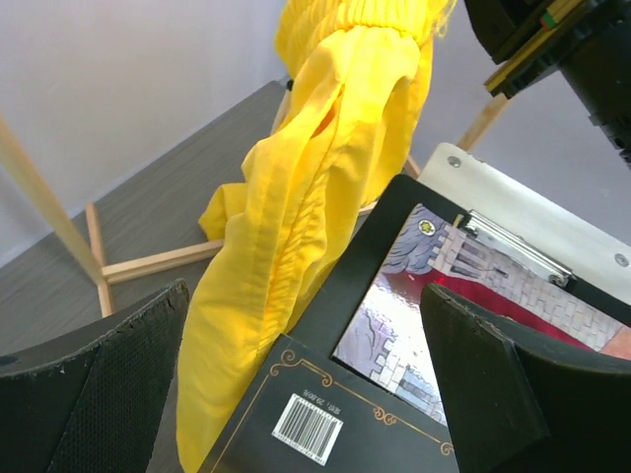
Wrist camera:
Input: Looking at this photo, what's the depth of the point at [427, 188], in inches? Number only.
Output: 12.1
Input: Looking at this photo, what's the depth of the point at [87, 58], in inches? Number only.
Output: 18.7
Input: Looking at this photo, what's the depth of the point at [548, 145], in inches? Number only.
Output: 26.8
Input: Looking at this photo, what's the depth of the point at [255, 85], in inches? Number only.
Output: 32.3
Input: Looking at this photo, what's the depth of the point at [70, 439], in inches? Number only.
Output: 2.9
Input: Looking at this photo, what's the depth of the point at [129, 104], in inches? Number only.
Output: 22.7
